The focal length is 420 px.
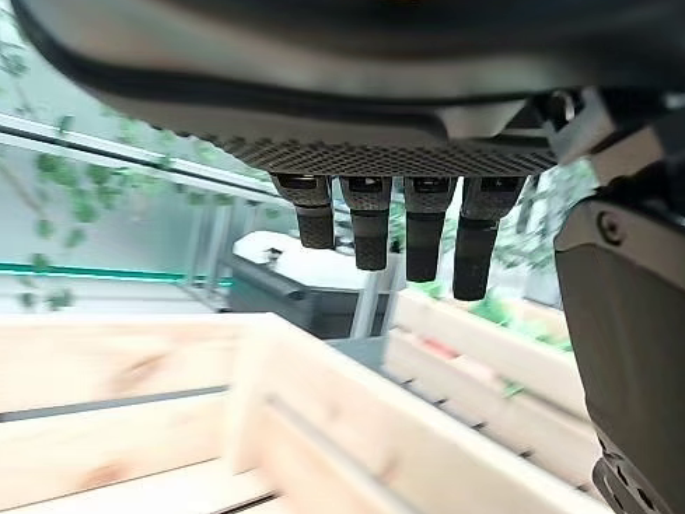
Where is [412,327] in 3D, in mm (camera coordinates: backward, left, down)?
(-654, -110, 109)

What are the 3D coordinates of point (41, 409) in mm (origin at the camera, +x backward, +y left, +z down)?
(-287, 192, 99)

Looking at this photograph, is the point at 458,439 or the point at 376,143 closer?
the point at 376,143

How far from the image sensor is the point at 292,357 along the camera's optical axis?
1.129 feet

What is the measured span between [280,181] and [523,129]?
0.076m

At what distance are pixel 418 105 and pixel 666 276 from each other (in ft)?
0.138

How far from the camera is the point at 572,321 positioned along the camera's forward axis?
8.1 centimetres

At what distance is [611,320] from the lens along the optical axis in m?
0.069

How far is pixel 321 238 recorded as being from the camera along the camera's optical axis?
0.174 m

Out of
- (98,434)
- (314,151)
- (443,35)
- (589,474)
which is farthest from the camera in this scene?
(589,474)

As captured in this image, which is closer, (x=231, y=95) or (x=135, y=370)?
(x=231, y=95)

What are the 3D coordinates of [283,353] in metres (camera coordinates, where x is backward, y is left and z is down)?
(-0.351, 0.048, 0.079)

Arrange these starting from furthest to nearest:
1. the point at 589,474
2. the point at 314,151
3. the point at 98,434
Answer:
1. the point at 589,474
2. the point at 98,434
3. the point at 314,151

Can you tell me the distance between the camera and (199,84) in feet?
0.192

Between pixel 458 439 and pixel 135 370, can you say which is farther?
pixel 135 370

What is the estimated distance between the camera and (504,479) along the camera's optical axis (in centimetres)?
20.8

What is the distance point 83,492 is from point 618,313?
358mm

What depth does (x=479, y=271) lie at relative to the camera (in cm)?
17.5

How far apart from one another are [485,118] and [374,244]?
12.0 centimetres

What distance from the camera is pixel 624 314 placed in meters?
0.066

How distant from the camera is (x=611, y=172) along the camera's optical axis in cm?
6.2

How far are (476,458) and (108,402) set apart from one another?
0.255 m
